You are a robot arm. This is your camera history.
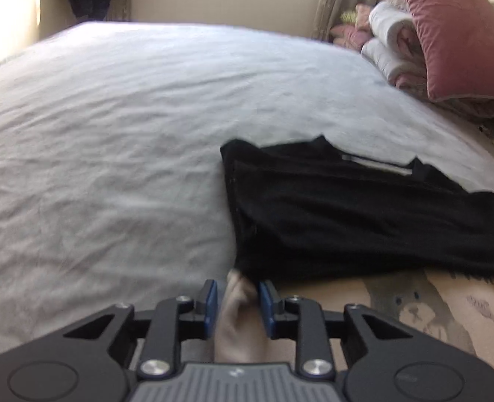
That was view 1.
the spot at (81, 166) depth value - 237mm.
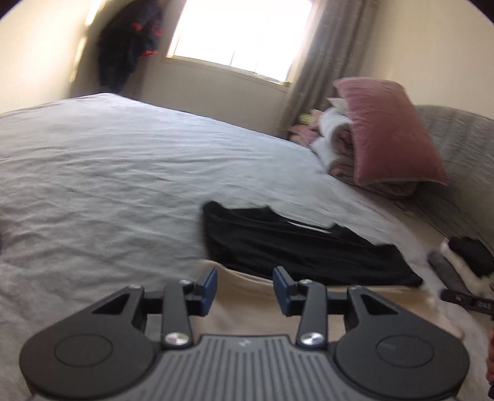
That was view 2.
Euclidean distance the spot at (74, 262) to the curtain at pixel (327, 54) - 2634mm.
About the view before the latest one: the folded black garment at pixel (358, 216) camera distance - 217mm.
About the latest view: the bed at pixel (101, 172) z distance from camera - 350mm.
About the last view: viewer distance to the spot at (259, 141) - 1123mm.
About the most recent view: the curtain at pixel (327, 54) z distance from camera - 1860mm.
